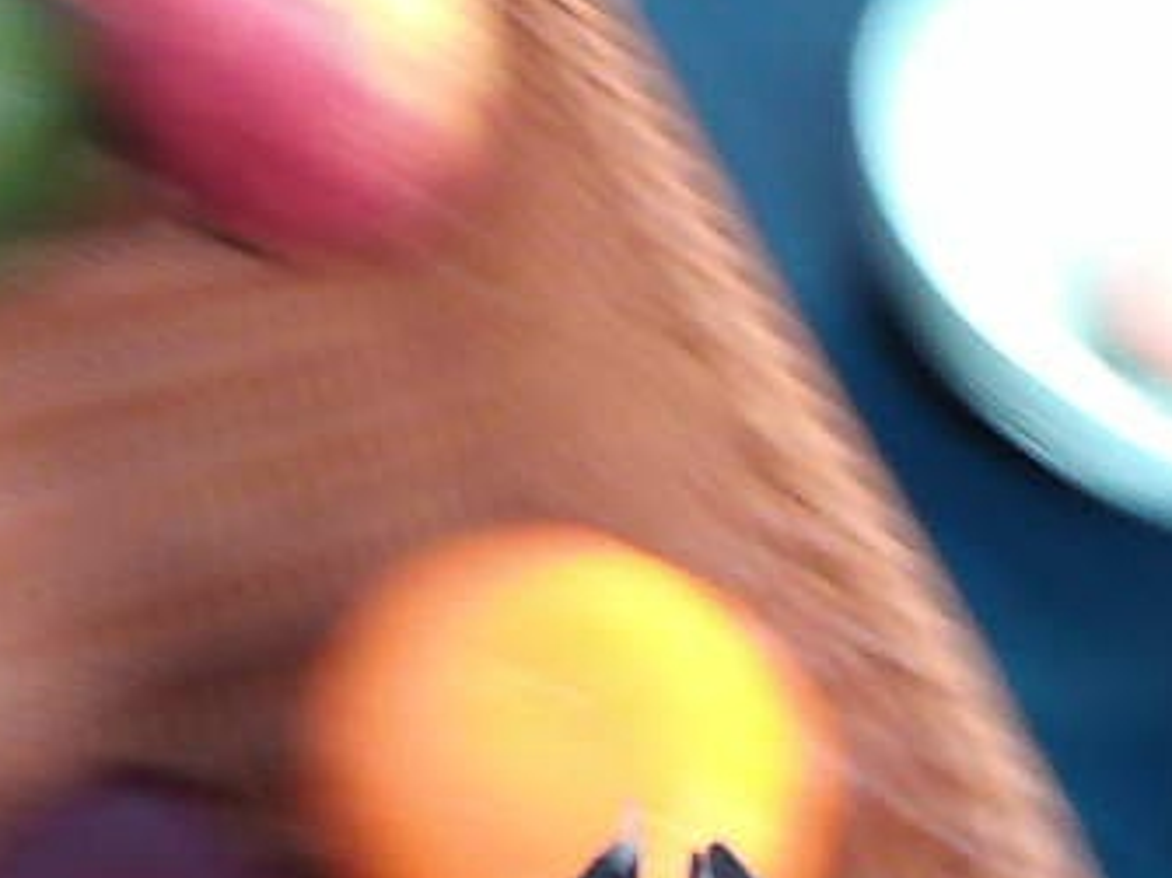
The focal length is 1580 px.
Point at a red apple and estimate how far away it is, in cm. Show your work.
Location: (295, 12)
Endpoints: (99, 31), (498, 31)
Span in the image = 498 − 99 = 399 px
Actual span ≈ 7.8 cm
Depth = focal length × actual span ÷ span in the image = 1580 × 7.8 ÷ 399 = 30.9 cm
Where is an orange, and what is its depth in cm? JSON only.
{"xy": [537, 701], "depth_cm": 23.7}
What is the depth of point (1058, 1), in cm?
36.1
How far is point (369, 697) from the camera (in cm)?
24.5
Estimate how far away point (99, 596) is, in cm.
29.9
